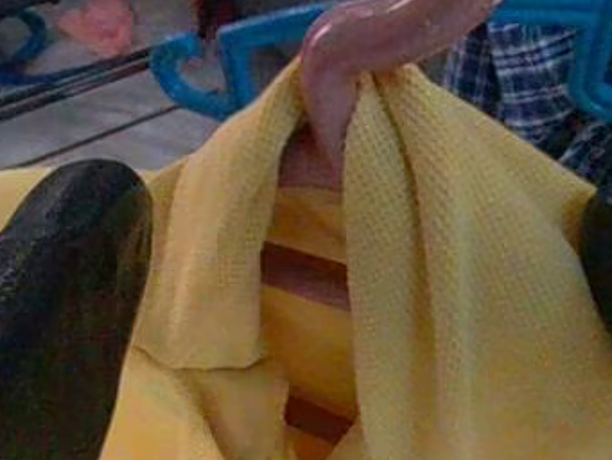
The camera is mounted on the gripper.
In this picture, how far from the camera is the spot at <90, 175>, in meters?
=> About 0.089 meters
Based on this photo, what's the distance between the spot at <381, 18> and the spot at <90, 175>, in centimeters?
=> About 4.0 centimeters
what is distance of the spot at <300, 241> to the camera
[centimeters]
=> About 10.2 centimeters
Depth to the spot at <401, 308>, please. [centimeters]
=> About 8.8 centimeters
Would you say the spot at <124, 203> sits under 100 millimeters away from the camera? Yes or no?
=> Yes
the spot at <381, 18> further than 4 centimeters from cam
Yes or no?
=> Yes
